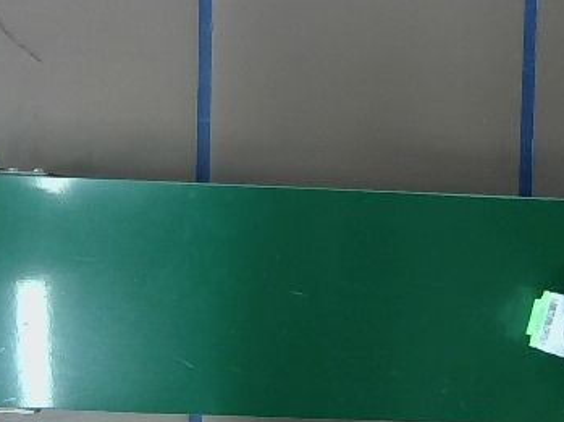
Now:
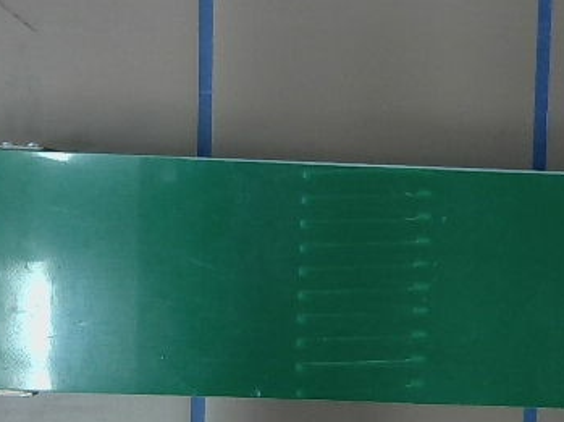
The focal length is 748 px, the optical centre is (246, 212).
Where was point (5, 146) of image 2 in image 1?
[12, 171]
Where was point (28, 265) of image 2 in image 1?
[32, 286]
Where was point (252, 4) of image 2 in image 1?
[249, 36]
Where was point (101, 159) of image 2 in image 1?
[103, 184]
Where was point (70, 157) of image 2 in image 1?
[74, 182]
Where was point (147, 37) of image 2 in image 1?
[149, 68]
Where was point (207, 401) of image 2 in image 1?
[204, 420]
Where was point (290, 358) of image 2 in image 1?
[284, 376]
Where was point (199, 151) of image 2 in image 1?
[198, 176]
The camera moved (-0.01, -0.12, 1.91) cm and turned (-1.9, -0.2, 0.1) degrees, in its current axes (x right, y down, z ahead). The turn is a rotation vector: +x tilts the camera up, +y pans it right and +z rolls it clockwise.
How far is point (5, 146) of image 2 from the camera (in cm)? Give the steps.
Same point in image 1: (12, 171)
Lens distortion: small
Corrected for the turn = (12, 171) rotated by (1.9, 0.2, -0.1) degrees = (14, 147)
Parallax in x = 14 − 5 = 9 px, too small to triangulate
Estimated depth ≈ 46.3 cm
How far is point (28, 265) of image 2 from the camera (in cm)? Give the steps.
Same point in image 1: (32, 286)
Lens distortion: small
Corrected for the turn = (32, 286) rotated by (1.9, 0.2, -0.1) degrees = (36, 261)
Parallax in x = 36 − 28 = 8 px, too small to triangulate
Estimated depth ≈ 46.1 cm
